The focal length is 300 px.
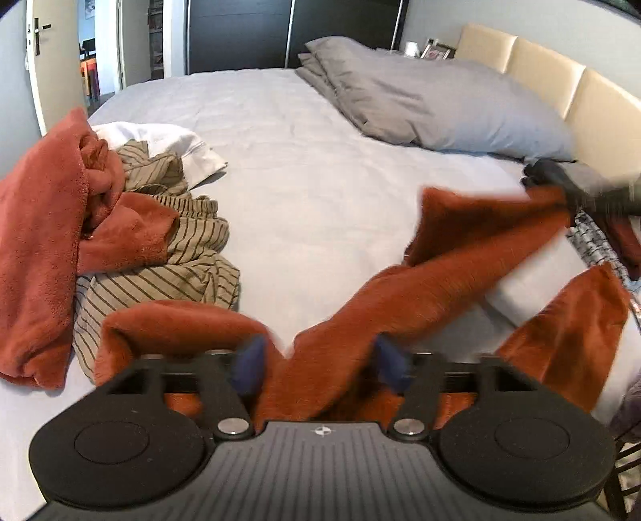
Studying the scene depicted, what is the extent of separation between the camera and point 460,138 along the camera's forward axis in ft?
2.297

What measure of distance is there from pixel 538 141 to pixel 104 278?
1.192 m

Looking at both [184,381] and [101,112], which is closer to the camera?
[184,381]

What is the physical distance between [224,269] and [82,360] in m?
0.191

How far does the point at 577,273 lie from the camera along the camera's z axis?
1.503 ft

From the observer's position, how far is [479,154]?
30.42 inches

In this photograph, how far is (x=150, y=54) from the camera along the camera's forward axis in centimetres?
241.7

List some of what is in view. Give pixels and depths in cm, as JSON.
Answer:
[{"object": "cream padded headboard", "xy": [537, 64], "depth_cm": 89.5}]

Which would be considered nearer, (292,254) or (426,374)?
(426,374)

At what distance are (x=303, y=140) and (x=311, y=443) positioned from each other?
657mm

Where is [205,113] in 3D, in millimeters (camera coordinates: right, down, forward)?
(-328, -430, 708)

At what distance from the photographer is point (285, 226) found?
41.2 cm

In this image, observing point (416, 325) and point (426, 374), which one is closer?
point (426, 374)

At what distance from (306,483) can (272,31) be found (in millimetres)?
2446

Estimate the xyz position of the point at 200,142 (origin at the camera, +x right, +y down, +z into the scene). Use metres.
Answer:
(-0.206, -0.209, 0.438)

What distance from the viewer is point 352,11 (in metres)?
1.663

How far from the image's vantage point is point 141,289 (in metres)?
0.251

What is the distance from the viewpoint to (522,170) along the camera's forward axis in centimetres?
77.0
